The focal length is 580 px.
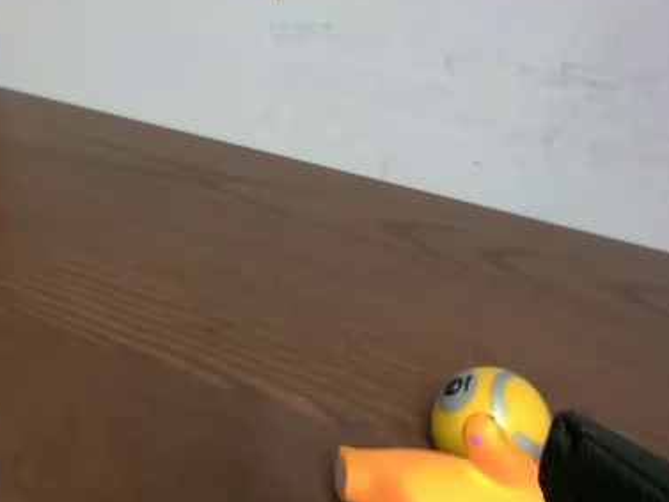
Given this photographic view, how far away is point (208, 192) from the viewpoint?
1.748 ft

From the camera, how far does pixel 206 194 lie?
0.529 m

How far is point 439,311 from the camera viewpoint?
0.443m

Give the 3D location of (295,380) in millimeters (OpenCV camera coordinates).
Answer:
(-25, 79, 351)

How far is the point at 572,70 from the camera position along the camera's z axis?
0.539 m

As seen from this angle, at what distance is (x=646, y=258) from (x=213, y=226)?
0.409 m

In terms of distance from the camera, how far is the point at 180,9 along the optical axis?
1.899ft

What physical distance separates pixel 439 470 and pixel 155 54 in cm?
53.6

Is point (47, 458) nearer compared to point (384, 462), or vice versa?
point (384, 462)

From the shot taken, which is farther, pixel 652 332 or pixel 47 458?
pixel 652 332

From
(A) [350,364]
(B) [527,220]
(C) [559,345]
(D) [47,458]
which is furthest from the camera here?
(B) [527,220]

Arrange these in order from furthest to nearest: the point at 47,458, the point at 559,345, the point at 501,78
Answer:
the point at 501,78, the point at 559,345, the point at 47,458

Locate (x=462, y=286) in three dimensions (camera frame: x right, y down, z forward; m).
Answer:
(0.100, 0.028, 0.478)

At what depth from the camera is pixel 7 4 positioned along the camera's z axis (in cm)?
61.2

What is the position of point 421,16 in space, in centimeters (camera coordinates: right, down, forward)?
(7.8, -21.6, 54.0)

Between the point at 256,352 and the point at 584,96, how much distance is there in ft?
1.272

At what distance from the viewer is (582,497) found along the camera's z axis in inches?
3.77

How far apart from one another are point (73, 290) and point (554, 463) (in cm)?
34.9

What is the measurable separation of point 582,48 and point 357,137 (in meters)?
0.216

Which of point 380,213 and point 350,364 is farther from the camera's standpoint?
point 380,213

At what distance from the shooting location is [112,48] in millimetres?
613

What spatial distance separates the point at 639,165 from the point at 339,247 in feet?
0.970

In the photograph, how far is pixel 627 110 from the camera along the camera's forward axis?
0.547 meters
